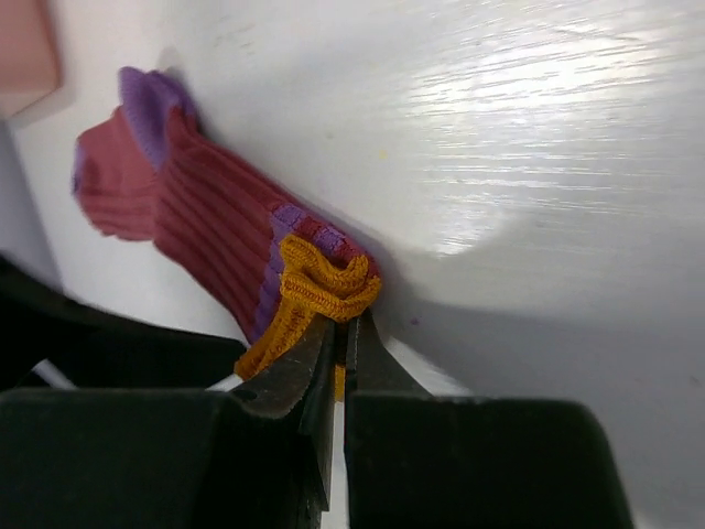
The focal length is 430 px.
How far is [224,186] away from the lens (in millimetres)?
180

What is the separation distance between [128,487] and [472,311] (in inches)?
4.08

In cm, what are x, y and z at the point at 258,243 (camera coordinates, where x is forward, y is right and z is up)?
(17.1, -4.1, 0.8)

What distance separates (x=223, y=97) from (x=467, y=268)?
0.13 metres

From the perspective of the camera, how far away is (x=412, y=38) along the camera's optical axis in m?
0.11

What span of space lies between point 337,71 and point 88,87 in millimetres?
247

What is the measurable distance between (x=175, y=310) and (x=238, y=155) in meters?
0.16

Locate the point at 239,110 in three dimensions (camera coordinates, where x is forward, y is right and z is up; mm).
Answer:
(173, -49, 61)

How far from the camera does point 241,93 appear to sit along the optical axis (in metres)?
0.17

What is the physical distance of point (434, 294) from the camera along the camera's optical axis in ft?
0.43

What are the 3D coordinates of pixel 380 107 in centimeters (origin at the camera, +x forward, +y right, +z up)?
(12.3, 0.5, 4.4)

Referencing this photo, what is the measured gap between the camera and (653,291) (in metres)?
0.09

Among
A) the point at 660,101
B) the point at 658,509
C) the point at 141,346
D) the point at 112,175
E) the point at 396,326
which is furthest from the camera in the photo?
the point at 112,175

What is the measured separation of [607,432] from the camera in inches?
4.08

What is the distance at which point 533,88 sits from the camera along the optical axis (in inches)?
3.66

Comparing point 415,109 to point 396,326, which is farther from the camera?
point 396,326

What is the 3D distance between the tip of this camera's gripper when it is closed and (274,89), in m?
0.08

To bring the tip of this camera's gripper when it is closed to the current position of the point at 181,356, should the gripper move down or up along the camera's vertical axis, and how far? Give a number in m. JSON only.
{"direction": "down", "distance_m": 0.024}

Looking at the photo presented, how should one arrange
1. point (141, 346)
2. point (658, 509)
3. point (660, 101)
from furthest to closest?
1. point (141, 346)
2. point (658, 509)
3. point (660, 101)

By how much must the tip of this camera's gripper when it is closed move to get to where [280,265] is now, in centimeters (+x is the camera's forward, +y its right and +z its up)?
(1.3, -2.5, 1.7)

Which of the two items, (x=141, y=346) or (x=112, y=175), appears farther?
(x=112, y=175)

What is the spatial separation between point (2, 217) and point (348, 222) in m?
0.64

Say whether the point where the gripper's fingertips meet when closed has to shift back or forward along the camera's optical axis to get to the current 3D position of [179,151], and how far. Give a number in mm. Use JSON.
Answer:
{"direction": "forward", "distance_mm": 44}

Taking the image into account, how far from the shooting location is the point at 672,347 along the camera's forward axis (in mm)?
88

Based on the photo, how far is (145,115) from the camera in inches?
7.93

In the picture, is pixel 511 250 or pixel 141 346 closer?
pixel 511 250
